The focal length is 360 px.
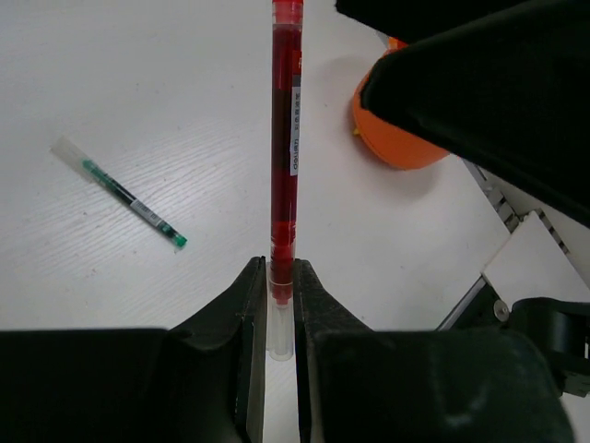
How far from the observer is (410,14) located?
0.456ft

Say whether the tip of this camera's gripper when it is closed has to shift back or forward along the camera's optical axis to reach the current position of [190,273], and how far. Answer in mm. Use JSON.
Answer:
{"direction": "forward", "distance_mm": 182}

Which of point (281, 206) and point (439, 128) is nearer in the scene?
point (439, 128)

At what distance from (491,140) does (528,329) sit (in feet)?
1.110

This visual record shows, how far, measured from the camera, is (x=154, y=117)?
0.360 m

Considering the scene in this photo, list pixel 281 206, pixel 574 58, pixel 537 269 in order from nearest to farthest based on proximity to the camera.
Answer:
pixel 574 58 → pixel 281 206 → pixel 537 269

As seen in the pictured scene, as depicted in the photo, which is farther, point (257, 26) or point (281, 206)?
point (257, 26)

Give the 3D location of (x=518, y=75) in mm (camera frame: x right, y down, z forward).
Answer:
(42, -29, 67)

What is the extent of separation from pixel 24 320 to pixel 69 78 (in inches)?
8.64

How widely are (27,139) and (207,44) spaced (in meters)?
0.216

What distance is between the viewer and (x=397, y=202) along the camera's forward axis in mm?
472

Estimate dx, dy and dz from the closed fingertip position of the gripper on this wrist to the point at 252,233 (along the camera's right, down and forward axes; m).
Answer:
(-0.041, -0.009, 0.220)

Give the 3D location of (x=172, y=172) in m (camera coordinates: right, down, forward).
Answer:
(-0.122, -0.053, 0.352)

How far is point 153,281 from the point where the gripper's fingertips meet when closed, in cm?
20.8

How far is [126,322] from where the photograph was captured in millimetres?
297

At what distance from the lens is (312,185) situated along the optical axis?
0.420m

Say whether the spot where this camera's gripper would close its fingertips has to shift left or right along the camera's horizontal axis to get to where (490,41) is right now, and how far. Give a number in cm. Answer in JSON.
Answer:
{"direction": "right", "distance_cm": 4.1}

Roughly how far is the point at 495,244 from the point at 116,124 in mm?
521

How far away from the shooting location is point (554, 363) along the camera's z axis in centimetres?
31.1

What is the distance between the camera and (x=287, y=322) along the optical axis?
14.8cm

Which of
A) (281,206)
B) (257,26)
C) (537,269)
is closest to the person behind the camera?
(281,206)

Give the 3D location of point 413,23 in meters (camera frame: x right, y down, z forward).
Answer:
(0.046, -0.080, 0.141)

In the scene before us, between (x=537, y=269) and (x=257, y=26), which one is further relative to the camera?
(x=537, y=269)

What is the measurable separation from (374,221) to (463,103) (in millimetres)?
379

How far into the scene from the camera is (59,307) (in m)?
0.280

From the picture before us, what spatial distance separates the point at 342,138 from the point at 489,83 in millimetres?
402

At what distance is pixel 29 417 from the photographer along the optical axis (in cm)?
2.9
